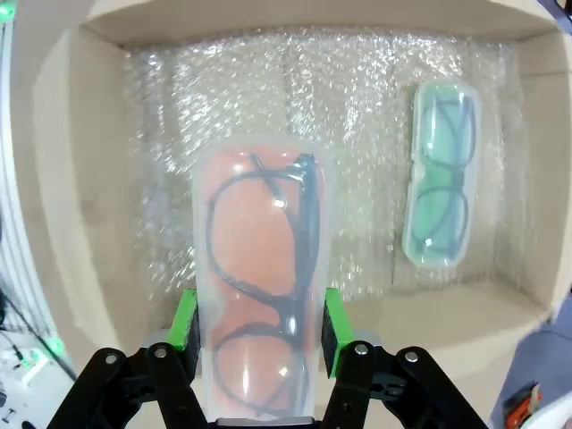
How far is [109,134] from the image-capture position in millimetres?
203

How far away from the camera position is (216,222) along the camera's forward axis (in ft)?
0.441

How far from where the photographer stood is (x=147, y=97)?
24.0cm

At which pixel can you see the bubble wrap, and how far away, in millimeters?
(357, 116), 254 millimeters

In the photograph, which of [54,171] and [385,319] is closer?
[54,171]

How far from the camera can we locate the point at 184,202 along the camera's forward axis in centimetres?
26.8

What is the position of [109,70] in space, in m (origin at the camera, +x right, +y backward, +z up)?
(-0.130, -0.196, 0.111)

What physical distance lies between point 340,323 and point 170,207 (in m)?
0.197

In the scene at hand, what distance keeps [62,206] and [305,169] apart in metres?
0.154

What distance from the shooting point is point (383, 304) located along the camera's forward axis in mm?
284

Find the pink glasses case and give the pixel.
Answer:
(262, 267)

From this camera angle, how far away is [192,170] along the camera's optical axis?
0.856 feet

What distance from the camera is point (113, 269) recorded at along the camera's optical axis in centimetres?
20.2

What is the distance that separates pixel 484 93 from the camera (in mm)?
248

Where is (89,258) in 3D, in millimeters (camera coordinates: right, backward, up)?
(-123, -176, -24)

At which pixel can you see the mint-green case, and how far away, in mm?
[440, 201], 249 mm

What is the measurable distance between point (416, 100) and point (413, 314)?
18.4cm

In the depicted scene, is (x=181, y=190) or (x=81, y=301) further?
(x=181, y=190)

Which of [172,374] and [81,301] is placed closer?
[172,374]

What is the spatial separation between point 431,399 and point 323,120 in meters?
0.222
